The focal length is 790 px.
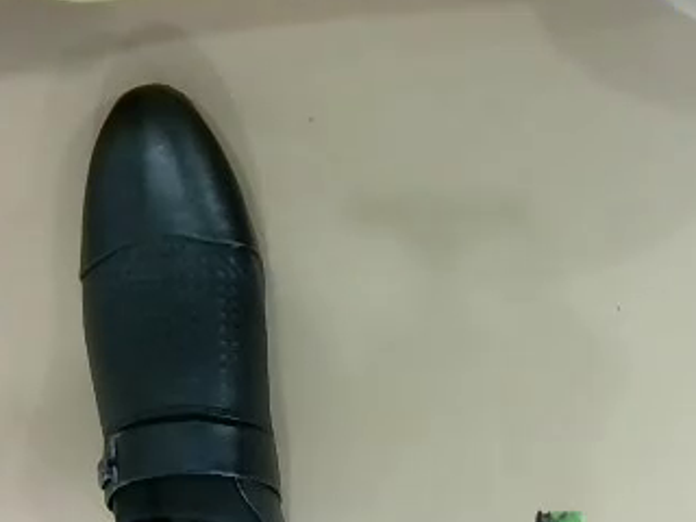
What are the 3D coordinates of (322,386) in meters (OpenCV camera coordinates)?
(-0.013, 0.064, 0.401)

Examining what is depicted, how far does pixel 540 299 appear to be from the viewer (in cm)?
37.1

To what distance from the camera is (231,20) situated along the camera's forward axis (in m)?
0.352

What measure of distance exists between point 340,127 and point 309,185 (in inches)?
1.24

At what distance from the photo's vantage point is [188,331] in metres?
0.309

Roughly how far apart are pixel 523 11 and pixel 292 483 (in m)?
0.269

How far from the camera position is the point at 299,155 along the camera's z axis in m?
0.367

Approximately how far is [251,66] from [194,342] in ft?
0.435

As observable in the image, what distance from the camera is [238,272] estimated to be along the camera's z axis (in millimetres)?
324

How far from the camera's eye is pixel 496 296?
14.70 inches

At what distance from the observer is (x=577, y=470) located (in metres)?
0.394

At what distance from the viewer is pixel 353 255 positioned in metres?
0.378

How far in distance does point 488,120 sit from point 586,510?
0.212m

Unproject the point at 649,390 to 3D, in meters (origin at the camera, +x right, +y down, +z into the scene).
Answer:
(0.151, 0.063, 0.376)

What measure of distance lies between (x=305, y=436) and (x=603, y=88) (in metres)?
0.229

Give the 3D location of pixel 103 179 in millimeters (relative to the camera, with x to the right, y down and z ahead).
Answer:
(-102, -35, 320)

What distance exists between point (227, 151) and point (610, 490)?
26.3 cm

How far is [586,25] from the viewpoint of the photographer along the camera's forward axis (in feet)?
1.086
